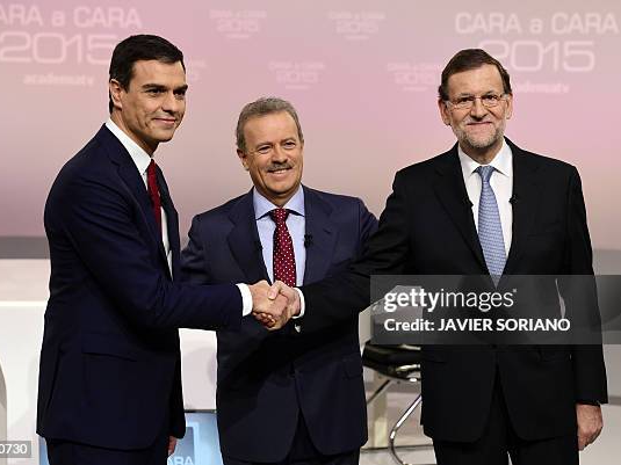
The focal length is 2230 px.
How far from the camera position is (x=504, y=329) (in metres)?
5.40

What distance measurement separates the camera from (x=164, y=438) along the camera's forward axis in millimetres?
5253

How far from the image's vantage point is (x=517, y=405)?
5.24m

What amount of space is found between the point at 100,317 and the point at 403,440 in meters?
5.84

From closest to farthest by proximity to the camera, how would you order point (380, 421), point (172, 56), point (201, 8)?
point (172, 56), point (380, 421), point (201, 8)

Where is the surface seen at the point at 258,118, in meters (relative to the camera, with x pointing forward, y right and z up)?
(5.53, -0.13, 0.28)

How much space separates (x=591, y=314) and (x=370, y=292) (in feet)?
1.97

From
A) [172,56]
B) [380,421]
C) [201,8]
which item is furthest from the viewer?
[201,8]

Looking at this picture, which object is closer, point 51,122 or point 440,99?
point 440,99

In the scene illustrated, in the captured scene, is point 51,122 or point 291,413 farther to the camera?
point 51,122

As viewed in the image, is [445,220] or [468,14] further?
[468,14]

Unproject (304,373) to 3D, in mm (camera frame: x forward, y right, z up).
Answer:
(5504, -14, -349)

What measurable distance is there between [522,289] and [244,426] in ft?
2.53

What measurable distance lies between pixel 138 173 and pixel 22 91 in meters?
7.36

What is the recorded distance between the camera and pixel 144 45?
16.9 ft

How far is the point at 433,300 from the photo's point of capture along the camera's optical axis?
18.1ft

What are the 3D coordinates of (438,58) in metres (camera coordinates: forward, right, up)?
(12.29, 0.70, 0.96)

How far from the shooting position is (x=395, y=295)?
5.84m

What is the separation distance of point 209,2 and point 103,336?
24.1 feet

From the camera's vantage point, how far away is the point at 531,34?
1231cm

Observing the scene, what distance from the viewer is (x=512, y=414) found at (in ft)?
17.1

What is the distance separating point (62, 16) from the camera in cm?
1203

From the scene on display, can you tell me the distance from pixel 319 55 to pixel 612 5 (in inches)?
66.1
